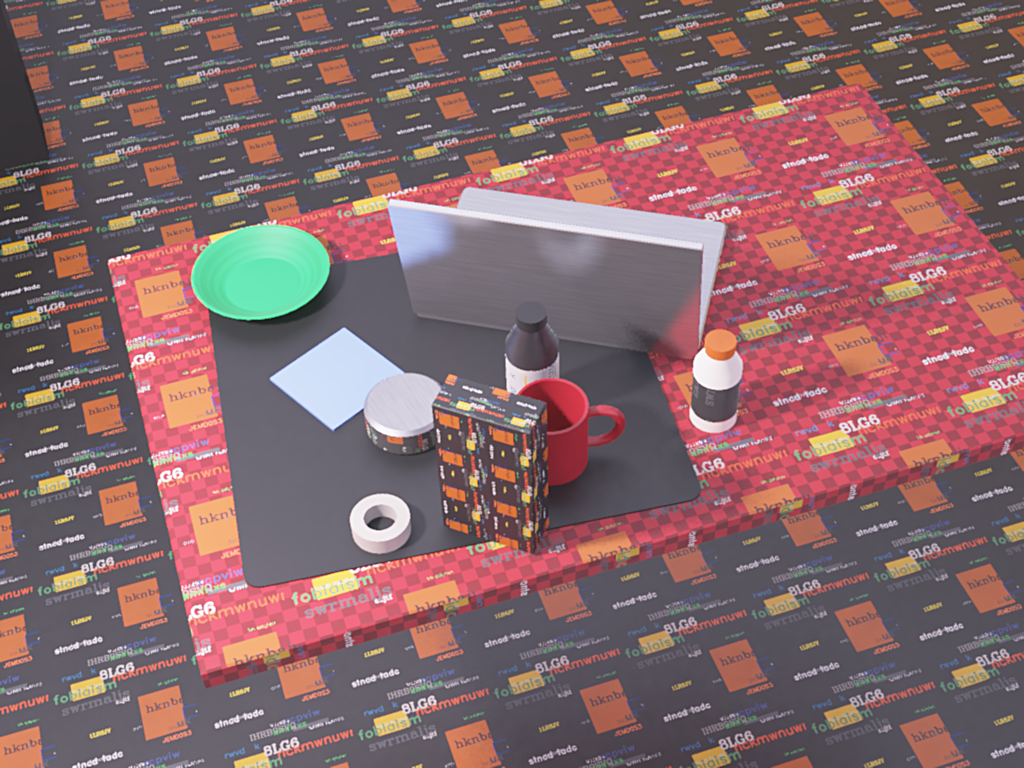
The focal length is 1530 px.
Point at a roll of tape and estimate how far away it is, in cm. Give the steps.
Position in the image: (386, 536)
Edge pixels: (351, 523), (410, 523)
Apparent size = 410 - 351 = 59 px
Real size ≈ 5.6 cm
Distance = focal length · real size / apparent size = 1530 · 5.6 / 59 = 145.2 cm
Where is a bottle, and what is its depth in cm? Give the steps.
Position in the image: (716, 383)
Edge pixels: (693, 378), (740, 383)
Apparent size = √((740 - 693)² + (383 - 378)²) = 47 px
Real size ≈ 4.5 cm
Distance = focal length · real size / apparent size = 1530 · 4.5 / 47 = 146.5 cm
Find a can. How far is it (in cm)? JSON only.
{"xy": [402, 413], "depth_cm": 151.6}
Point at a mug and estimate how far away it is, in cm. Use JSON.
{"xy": [565, 415], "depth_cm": 151.7}
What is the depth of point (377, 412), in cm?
151.8
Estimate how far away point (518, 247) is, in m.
1.497
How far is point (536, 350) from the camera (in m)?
1.471
